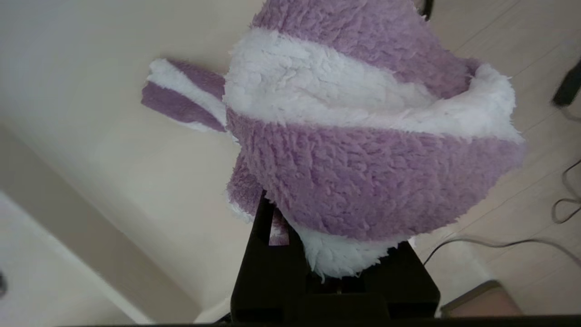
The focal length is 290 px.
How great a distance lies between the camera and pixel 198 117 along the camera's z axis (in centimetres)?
29.7

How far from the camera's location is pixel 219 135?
12.12 inches

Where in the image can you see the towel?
(363, 149)
